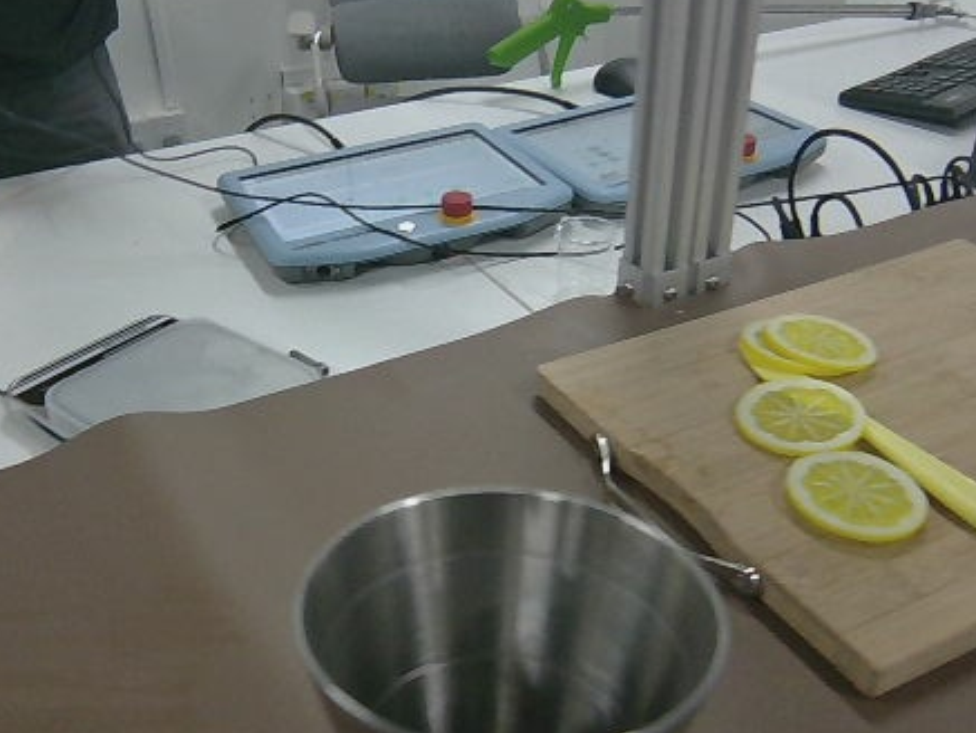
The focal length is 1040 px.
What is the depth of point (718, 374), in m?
0.553
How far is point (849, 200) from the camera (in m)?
0.916
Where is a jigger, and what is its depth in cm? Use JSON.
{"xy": [512, 649], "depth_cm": 18.5}
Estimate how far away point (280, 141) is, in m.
1.195
